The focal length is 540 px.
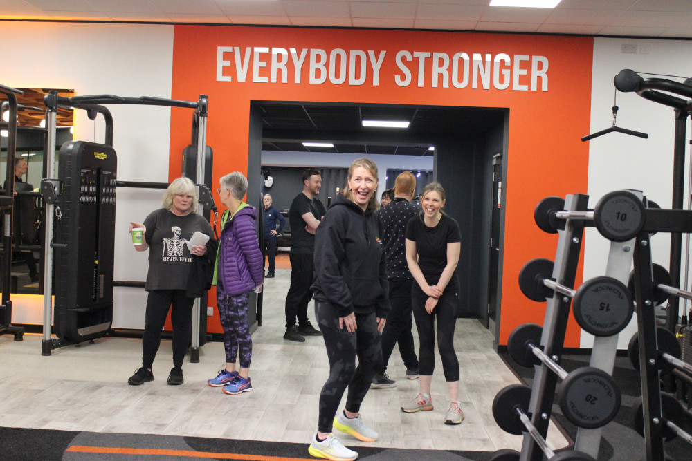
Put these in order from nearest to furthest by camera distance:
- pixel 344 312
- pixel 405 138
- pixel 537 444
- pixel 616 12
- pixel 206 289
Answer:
pixel 537 444
pixel 344 312
pixel 206 289
pixel 616 12
pixel 405 138

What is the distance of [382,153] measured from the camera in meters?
14.3

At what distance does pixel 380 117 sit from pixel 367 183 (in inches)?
174

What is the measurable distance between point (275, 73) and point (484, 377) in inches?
127

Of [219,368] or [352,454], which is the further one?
[219,368]

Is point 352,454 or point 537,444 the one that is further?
point 352,454

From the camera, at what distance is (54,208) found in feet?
14.0

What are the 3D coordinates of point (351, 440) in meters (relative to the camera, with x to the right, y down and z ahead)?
(0.03, 1.15, 2.95)

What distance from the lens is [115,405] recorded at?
3.32 meters

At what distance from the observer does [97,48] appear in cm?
507

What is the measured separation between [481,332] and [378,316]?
3.42 m

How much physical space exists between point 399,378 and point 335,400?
1675mm

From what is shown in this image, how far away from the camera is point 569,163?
498 centimetres

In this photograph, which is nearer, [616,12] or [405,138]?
[616,12]

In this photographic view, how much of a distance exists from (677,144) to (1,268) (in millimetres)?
6001

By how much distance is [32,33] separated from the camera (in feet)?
16.8

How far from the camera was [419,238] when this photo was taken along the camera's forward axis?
3.32 meters

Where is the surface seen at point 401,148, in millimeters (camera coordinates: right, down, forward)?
(1346, -1973, 13078)

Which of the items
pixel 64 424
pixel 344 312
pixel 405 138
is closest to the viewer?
pixel 344 312

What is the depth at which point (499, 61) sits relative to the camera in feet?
16.4

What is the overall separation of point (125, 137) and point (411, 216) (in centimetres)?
289

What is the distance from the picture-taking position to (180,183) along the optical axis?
3.66 m

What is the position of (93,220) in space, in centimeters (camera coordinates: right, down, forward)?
(-201, -8, 432)
